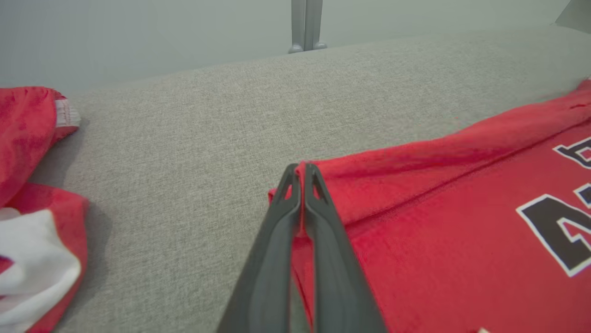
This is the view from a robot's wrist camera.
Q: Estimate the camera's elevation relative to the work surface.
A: about 126 millimeters
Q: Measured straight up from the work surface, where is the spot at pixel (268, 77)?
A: about 0 millimeters
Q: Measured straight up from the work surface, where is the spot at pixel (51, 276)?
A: about 21 millimeters
